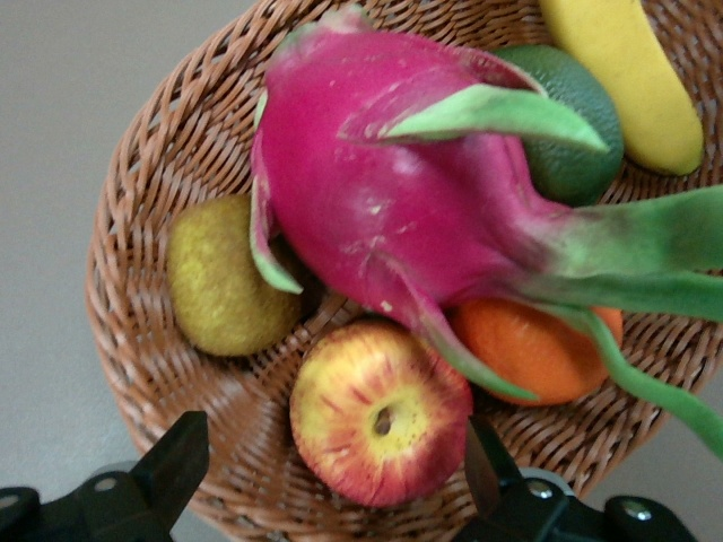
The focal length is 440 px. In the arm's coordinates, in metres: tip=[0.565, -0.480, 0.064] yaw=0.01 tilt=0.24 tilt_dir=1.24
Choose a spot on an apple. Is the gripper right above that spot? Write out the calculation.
Apple: at (380, 409)
Where the gripper would land: (337, 441)
Gap right in the image ≈ 0.015 m
Gap up in the image ≈ 0.012 m
Image right, in the arm's axes = (cos(yaw), sin(yaw)) = (cos(0.01), sin(0.01)) = (1.000, 0.010)
Image up, in the arm's axes = (-sin(yaw), cos(yaw)) = (-0.010, 1.000)
Move = gap right · image right + gap up · image up = 0.015 · (1.000, 0.010) + 0.012 · (-0.010, 1.000) = (0.015, 0.012) m
Goal = tip + move = (0.565, -0.480) + (0.015, 0.012) = (0.580, -0.468) m
Length of the move = √(0.015² + 0.012²) = 0.019 m
Lined up (within 0.02 m)? 0.019 < 0.02, so yes
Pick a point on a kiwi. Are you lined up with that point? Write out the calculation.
Kiwi: at (229, 311)
Where the gripper would land: (337, 441)
Gap right in the image ≈ -0.042 m
Gap up in the image ≈ 0.049 m
Image right, in the arm's axes = (cos(yaw), sin(yaw)) = (cos(0.01), sin(0.01)) = (1.000, 0.010)
Image up, in the arm's axes = (-sin(yaw), cos(yaw)) = (-0.010, 1.000)
Move = gap right · image right + gap up · image up = -0.042 · (1.000, 0.010) + 0.049 · (-0.010, 1.000) = (-0.042, 0.049) m
Goal = tip + move = (0.565, -0.480) + (-0.042, 0.049) = (0.523, -0.431) m
Length of the move = √((-0.042)² + 0.049²) = 0.065 m
Lined up (within 0.02 m)? 0.065 ≥ 0.02, so no
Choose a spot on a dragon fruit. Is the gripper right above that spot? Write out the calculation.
Dragon fruit: at (392, 181)
Where the gripper would land: (337, 441)
Gap right in the image ≈ 0.017 m
Gap up in the image ≈ 0.086 m
Image right, in the arm's axes = (cos(yaw), sin(yaw)) = (cos(0.01), sin(0.01)) = (1.000, 0.010)
Image up, in the arm's axes = (-sin(yaw), cos(yaw)) = (-0.010, 1.000)
Move = gap right · image right + gap up · image up = 0.017 · (1.000, 0.010) + 0.086 · (-0.010, 1.000) = (0.016, 0.086) m
Goal = tip + move = (0.565, -0.480) + (0.016, 0.086) = (0.581, -0.394) m
Length of the move = √(0.016² + 0.086²) = 0.087 m
Lined up (within 0.02 m)? 0.087 ≥ 0.02, so no
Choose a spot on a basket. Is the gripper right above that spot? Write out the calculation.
Basket: at (182, 153)
Where the gripper would land: (337, 441)
Gap right in the image ≈ -0.066 m
Gap up in the image ≈ 0.119 m
Image right, in the arm's axes = (cos(yaw), sin(yaw)) = (cos(0.01), sin(0.01)) = (1.000, 0.010)
Image up, in the arm's axes = (-sin(yaw), cos(yaw)) = (-0.010, 1.000)
Move = gap right · image right + gap up · image up = -0.066 · (1.000, 0.010) + 0.119 · (-0.010, 1.000) = (-0.067, 0.118) m
Goal = tip + move = (0.565, -0.480) + (-0.067, 0.118) = (0.498, -0.362) m
Length of the move = √((-0.067)² + 0.118²) = 0.136 m
Lined up (within 0.02 m)? 0.136 ≥ 0.02, so no
